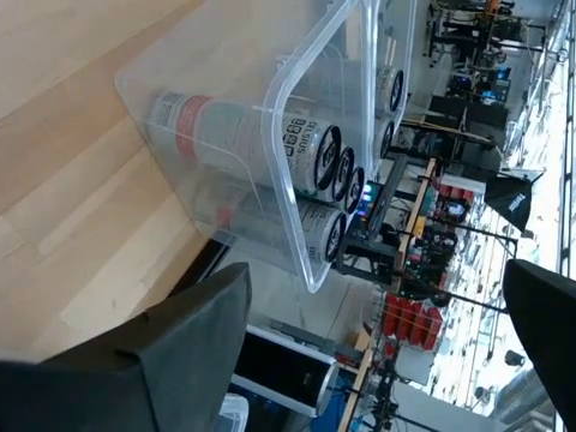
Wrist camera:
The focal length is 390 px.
<question>how far ahead along the gripper direction is the can near (353,197)
(in inches) No need to be exact. Tell me briefly.</question>
<answer>Around 12 in to go.</answer>
